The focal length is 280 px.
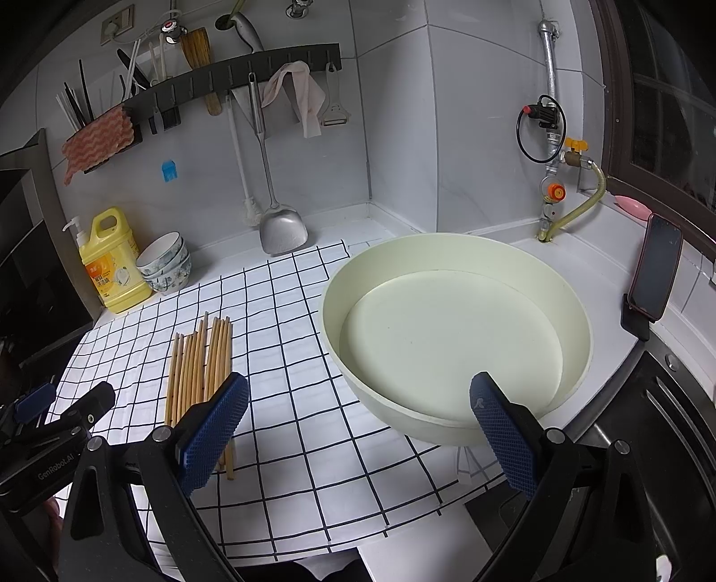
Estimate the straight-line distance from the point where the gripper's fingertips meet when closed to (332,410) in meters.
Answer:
0.15

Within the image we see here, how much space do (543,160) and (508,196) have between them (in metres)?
0.13

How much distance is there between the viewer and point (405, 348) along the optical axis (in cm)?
29.1

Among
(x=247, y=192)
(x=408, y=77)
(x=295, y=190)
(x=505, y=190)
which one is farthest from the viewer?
(x=295, y=190)

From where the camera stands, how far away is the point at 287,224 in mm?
504

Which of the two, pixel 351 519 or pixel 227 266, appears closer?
pixel 351 519

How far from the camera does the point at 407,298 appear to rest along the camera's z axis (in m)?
0.35

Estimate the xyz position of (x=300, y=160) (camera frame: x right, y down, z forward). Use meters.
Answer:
(-0.127, -0.313, 0.522)

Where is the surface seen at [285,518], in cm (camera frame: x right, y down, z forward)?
(-6.1, 17.6, 17.2)

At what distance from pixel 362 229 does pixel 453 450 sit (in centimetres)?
49.2

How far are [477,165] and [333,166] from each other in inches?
12.55

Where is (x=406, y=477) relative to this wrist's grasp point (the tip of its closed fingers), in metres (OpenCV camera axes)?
(0.039, 0.109, 0.068)

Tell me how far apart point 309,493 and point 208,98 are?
638mm

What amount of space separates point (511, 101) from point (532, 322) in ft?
1.24

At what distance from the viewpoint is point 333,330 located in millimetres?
279

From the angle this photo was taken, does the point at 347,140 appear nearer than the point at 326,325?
No

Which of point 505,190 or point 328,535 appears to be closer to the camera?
point 328,535

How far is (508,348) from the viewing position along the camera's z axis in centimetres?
27.0

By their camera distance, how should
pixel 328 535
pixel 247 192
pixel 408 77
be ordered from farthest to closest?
pixel 247 192, pixel 408 77, pixel 328 535

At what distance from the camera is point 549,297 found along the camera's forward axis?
0.28 metres

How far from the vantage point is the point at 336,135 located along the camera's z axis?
517mm

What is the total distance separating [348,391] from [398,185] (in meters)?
0.40

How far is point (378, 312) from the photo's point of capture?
1.105 ft

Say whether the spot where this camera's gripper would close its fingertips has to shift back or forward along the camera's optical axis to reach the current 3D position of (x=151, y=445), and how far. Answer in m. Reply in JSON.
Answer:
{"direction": "back", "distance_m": 0.074}

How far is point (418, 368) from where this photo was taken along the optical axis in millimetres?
269

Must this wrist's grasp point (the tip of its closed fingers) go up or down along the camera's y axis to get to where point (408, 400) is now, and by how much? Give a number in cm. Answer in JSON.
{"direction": "down", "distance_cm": 5.1}

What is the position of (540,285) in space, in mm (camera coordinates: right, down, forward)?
(234, -26, 298)
